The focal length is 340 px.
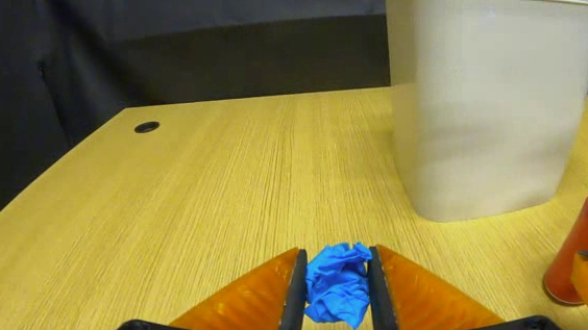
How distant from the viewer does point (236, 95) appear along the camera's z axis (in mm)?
711

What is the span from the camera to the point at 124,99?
0.740 metres

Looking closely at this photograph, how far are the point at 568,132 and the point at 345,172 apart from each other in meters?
0.263

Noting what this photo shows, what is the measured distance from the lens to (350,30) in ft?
2.015

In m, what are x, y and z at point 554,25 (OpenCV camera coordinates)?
(0.191, -0.112, 0.170)

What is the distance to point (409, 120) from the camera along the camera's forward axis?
28.3 cm

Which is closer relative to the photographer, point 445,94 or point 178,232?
point 445,94

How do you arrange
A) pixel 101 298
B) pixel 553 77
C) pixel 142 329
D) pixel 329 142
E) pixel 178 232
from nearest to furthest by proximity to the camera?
pixel 142 329, pixel 553 77, pixel 101 298, pixel 178 232, pixel 329 142

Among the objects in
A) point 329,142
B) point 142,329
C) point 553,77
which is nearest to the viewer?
point 142,329

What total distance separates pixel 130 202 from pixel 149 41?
0.458m

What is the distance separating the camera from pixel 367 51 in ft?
2.083

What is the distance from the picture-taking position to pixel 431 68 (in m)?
0.216

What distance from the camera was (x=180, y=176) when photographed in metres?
0.447

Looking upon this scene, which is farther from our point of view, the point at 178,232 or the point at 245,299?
the point at 178,232

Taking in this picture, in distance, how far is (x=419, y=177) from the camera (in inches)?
11.16

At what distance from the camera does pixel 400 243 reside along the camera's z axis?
287mm

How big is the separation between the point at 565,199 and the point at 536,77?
187 millimetres

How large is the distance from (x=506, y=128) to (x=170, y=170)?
0.426 m

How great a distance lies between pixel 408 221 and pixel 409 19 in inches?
8.38

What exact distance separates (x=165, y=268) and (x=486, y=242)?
0.299m

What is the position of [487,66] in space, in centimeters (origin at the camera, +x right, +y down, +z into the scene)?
(13.8, -7.8, 19.9)

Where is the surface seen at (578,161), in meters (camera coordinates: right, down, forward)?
(0.376, 0.012, 0.330)

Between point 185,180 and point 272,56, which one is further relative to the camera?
point 272,56
